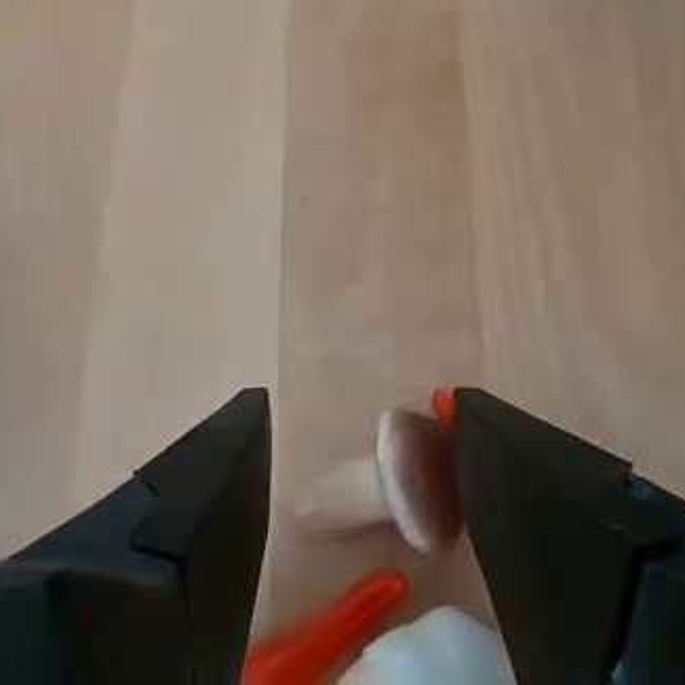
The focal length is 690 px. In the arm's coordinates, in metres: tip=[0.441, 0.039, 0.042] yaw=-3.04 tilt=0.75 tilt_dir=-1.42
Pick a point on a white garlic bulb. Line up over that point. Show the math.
White garlic bulb: pixel (441, 652)
Going straight down, the gripper lands at: (358, 468)
Offset right in the image ≈ 0.014 m
Offset up in the image ≈ -0.034 m
Image right, in the arm's axes = (cos(yaw), sin(yaw)) = (cos(-3.04), sin(-3.04)) = (-0.995, -0.101)
Image up, in the arm's axes = (-sin(yaw), cos(yaw)) = (0.101, -0.995)
Move = offset right · image right + offset up · image up = 0.014 · (-0.995, -0.101) + (-0.034) · (0.101, -0.995) = (-0.017, 0.032) m
Target = tip + move = (0.441, 0.039) + (-0.017, 0.032) = (0.424, 0.071) m
Length of the move = √((-0.017)² + 0.032²) = 0.036 m
Lined up before moving (within 0.02 m)? 0.036 ≥ 0.02, so no
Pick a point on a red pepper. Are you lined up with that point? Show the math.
Red pepper: pixel (327, 633)
Going straight down, the gripper lands at: (358, 468)
Offset right in the image ≈ -0.007 m
Offset up in the image ≈ -0.030 m
Image right, in the arm's axes = (cos(yaw), sin(yaw)) = (cos(-3.04), sin(-3.04)) = (-0.995, -0.101)
Image up, in the arm's axes = (-sin(yaw), cos(yaw)) = (0.101, -0.995)
Move = offset right · image right + offset up · image up = -0.007 · (-0.995, -0.101) + (-0.030) · (0.101, -0.995) = (0.004, 0.031) m
Target = tip + move = (0.441, 0.039) + (0.004, 0.031) = (0.445, 0.070) m
Length of the move = √(0.004² + 0.031²) = 0.031 m
Lined up (within 0.02 m)? 0.031 ≥ 0.02, so no
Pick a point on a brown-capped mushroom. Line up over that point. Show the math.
Brown-capped mushroom: pixel (390, 479)
Going straight down, the gripper lands at: (358, 468)
Offset right in the image ≈ 0.006 m
Offset up in the image ≈ -0.004 m
Image right, in the arm's axes = (cos(yaw), sin(yaw)) = (cos(-3.04), sin(-3.04)) = (-0.995, -0.101)
Image up, in the arm's axes = (-sin(yaw), cos(yaw)) = (0.101, -0.995)
Move = offset right · image right + offset up · image up = 0.006 · (-0.995, -0.101) + (-0.004) · (0.101, -0.995) = (-0.006, 0.003) m
Target = tip + move = (0.441, 0.039) + (-0.006, 0.003) = (0.435, 0.042) m
Length of the move = √((-0.006)² + 0.003²) = 0.007 m
Lined up before moving (within 0.02 m)? 0.007 < 0.02, so yes
